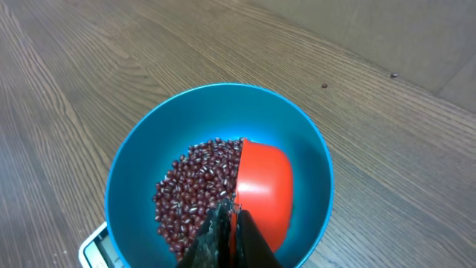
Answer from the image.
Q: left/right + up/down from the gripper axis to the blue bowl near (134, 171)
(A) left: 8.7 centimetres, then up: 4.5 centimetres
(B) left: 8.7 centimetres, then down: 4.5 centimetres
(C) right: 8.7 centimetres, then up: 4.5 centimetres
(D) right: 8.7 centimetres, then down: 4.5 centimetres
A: B
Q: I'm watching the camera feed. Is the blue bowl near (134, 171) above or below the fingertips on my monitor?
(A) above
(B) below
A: A
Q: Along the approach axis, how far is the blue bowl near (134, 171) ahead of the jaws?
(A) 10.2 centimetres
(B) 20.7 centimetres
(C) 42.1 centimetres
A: A
